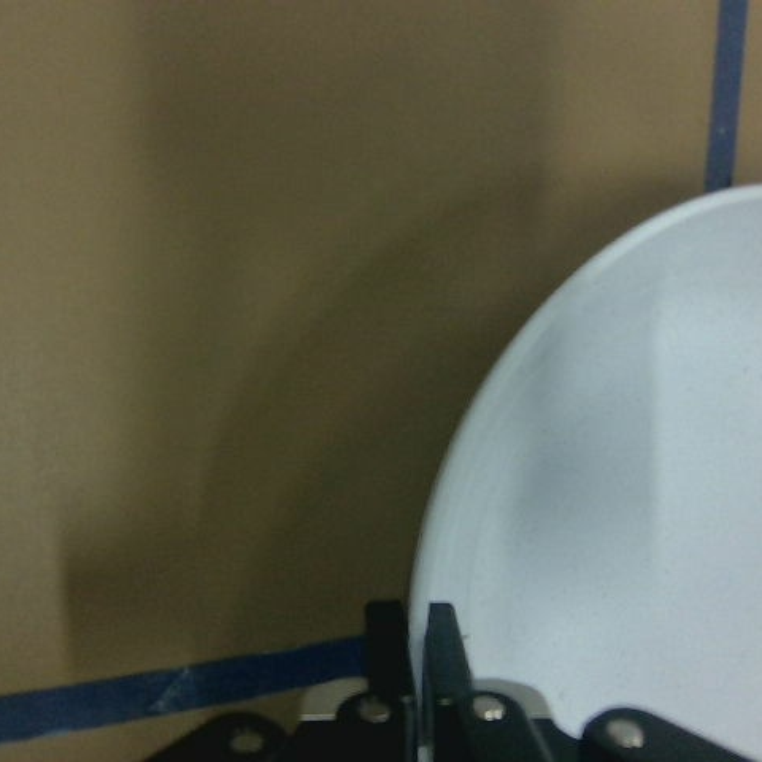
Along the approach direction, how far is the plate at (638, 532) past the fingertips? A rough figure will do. Something like 0.04 meters.
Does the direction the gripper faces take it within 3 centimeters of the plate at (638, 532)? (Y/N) N
